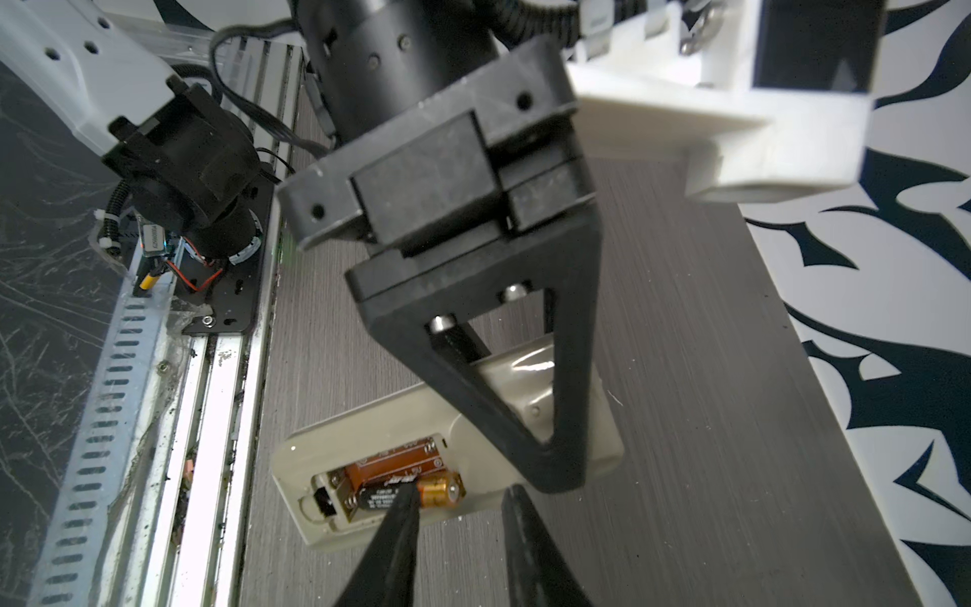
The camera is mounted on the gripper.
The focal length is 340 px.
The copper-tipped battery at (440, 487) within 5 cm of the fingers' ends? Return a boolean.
true
